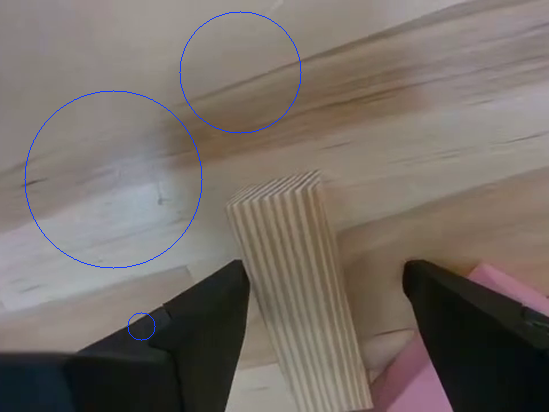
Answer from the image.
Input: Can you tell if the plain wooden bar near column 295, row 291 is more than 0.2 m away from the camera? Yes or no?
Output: No
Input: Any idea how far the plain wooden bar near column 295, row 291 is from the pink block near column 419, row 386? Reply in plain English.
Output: Around 0.045 m, point to point.
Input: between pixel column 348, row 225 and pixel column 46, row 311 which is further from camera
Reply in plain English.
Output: Pixel column 46, row 311 is further.
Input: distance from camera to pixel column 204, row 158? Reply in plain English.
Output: I'd say 0.096 m.
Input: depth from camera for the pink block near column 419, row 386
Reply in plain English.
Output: Around 0.100 m.
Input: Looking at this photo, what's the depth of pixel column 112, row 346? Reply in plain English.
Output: That's 0.061 m.
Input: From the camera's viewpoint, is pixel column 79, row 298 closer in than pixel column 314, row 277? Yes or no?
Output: No
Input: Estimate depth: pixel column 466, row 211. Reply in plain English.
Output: Estimated at 0.089 m.
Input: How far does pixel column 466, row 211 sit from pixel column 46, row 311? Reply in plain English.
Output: Close to 0.132 m.
